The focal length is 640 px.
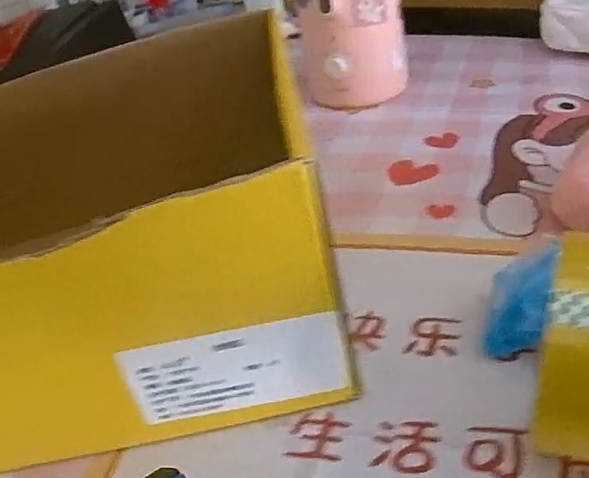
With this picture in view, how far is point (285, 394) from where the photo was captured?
257 mm

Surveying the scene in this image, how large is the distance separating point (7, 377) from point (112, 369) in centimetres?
4.6

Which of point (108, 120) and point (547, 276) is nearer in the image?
point (547, 276)

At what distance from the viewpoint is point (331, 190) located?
40.7 cm

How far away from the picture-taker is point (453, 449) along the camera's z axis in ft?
0.766

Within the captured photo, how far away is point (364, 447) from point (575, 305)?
0.107 meters

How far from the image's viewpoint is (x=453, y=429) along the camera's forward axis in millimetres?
242

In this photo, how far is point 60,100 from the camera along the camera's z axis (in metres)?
0.385

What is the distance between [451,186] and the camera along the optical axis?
0.387 metres

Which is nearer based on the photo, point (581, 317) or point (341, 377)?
point (581, 317)

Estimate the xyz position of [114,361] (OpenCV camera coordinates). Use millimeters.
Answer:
(-70, 45, 236)

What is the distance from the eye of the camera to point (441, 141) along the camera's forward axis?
1.436 ft

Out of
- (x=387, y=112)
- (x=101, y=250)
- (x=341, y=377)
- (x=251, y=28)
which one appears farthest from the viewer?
(x=387, y=112)

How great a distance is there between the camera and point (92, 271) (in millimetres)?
212

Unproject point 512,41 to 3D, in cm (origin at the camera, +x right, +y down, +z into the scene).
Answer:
(20.7, -20.1, 58.3)

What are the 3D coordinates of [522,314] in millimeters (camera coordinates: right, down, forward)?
(94, 31, 251)

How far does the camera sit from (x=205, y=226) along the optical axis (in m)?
0.207

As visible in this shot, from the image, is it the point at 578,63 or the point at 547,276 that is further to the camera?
the point at 578,63

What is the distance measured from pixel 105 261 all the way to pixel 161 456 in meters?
0.099

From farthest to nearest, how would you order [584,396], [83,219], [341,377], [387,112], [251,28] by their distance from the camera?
[387,112] → [83,219] → [251,28] → [341,377] → [584,396]

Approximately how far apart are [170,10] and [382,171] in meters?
0.552

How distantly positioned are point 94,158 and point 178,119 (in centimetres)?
6.3

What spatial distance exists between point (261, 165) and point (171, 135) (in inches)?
2.50
